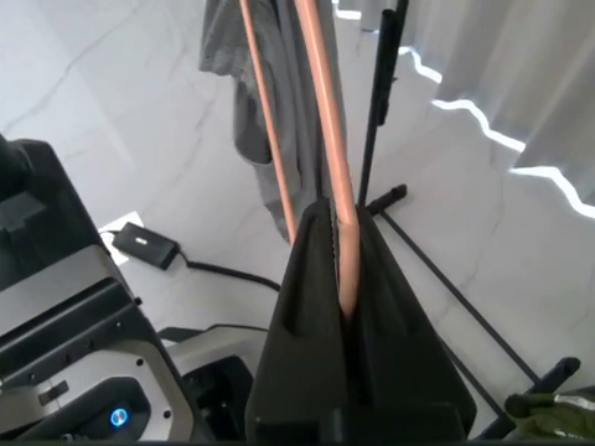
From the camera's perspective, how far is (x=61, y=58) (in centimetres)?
181.5

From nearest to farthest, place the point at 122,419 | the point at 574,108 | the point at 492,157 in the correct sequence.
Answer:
the point at 122,419
the point at 574,108
the point at 492,157

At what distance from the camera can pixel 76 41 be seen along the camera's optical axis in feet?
6.150

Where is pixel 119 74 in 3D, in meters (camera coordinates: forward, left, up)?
(1.760, 0.783, 0.654)

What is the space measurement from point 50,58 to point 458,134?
181.7 cm

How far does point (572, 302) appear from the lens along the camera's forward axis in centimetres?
120.4

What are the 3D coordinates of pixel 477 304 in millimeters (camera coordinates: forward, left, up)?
(1218, -554, -249)

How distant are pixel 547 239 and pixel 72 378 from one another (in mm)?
1397

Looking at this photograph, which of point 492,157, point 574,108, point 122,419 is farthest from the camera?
point 492,157

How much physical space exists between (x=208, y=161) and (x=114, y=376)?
47.18 inches

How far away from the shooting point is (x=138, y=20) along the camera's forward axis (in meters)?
1.951

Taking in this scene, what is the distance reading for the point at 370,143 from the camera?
1033mm

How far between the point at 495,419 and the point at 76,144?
5.604 feet

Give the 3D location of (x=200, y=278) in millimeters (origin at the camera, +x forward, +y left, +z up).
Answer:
(1283, 309, -176)

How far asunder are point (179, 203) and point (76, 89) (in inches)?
31.05

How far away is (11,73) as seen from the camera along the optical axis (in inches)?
69.68

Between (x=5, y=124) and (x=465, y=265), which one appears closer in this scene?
(x=465, y=265)

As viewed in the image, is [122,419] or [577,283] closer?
[122,419]

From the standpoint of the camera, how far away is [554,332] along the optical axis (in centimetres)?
116.5

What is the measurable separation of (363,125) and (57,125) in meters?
1.234

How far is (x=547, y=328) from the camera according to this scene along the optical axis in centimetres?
117.0

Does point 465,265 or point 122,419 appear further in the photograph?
point 465,265

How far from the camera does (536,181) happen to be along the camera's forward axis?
1418mm
